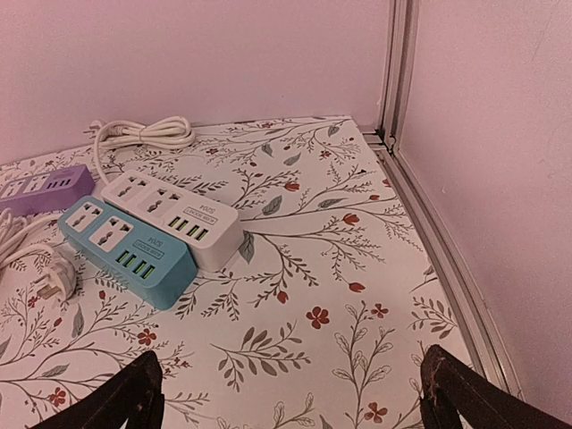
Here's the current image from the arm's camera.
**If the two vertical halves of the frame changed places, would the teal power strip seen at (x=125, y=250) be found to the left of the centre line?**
no

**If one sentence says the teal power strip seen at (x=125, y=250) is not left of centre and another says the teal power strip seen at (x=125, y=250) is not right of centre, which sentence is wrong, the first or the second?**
the first

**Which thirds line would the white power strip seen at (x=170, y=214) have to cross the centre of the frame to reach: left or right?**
right

